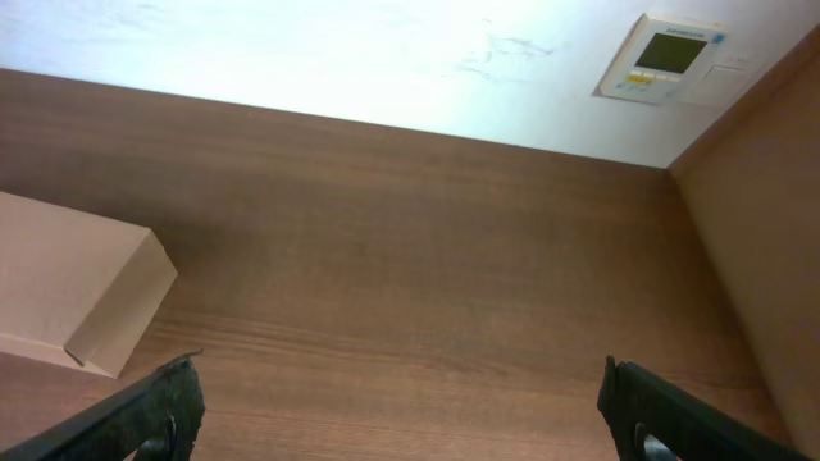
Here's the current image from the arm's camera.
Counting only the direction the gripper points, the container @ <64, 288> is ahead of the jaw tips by 0.248 m.
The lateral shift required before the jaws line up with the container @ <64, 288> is 0.317 m left.
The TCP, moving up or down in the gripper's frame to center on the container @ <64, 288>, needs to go 0.136 m down.
